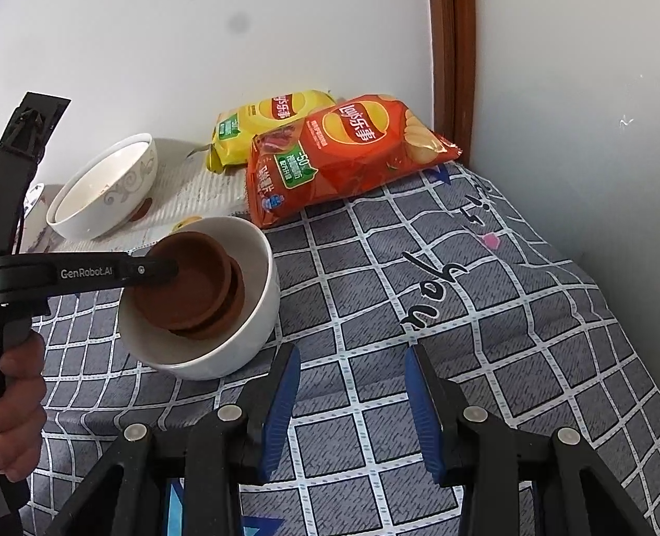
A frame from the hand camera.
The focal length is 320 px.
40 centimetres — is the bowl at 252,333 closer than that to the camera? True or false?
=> true
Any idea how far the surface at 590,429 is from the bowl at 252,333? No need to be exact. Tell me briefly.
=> approx 22 centimetres
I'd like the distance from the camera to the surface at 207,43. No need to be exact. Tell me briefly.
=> 35 centimetres or so.
